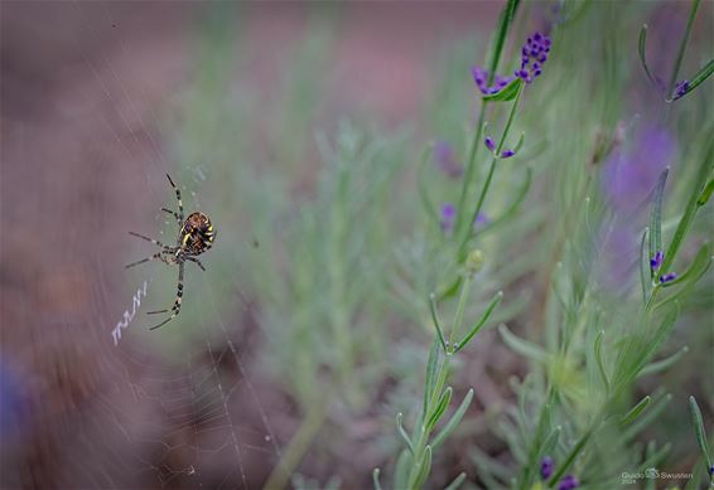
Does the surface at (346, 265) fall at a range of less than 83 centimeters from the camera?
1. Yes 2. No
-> 1
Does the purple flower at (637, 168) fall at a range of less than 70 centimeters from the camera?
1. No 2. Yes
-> 2
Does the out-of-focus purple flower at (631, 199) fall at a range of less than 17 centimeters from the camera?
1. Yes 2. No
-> 2
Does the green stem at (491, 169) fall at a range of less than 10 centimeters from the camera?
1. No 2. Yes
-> 1
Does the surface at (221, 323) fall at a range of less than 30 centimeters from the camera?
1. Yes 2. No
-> 2
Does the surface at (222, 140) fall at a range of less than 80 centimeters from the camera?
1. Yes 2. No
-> 1
